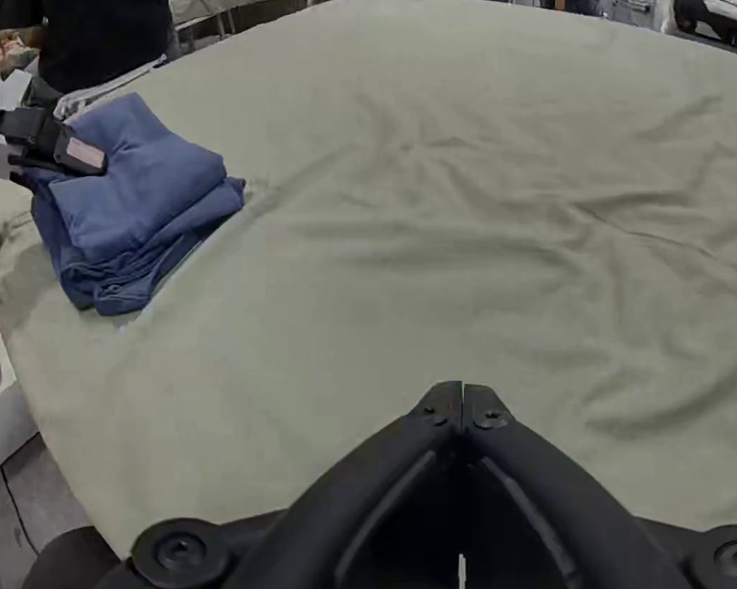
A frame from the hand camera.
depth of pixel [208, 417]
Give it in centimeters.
22.0 cm

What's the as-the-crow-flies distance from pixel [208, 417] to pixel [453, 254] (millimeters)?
186 mm

